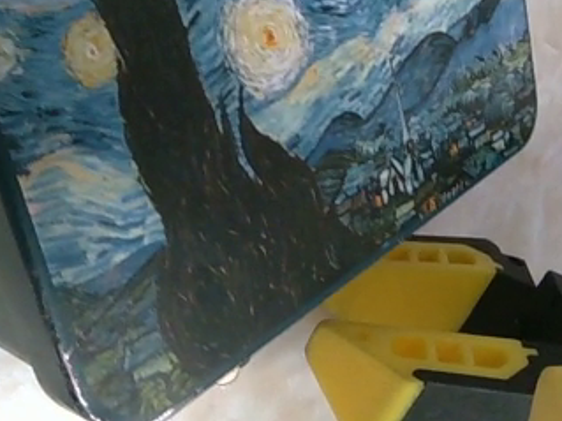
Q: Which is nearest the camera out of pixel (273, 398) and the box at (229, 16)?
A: The box at (229, 16) is in front.
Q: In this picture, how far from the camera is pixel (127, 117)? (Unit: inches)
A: It's roughly 4.6 in from the lens.
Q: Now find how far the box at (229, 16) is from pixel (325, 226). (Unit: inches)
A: I get 2.0 in.
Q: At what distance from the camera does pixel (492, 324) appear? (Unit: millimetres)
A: Roughly 259 mm.
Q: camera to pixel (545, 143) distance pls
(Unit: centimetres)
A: About 40.0 cm from the camera.
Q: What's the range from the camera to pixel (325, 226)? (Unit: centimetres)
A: Pixel (325, 226) sits about 15.6 cm away.
